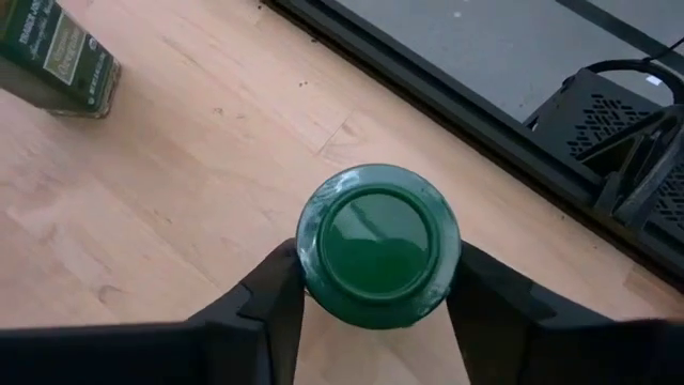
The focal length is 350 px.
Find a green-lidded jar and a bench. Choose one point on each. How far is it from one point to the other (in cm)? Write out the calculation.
Green-lidded jar: at (376, 245), depth ≈ 8.9 cm
Bench: at (160, 183), depth ≈ 20.7 cm
Gap in the image plane ≈ 12.0 cm
Depth gap = 20.7 - 8.9 = 11.8 cm
Distance = √(gap in the image plane² + depth gap²) = √(12.0² + 11.8²) = 16.8 cm
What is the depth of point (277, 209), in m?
0.202
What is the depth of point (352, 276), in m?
0.088
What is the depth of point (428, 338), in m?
0.183
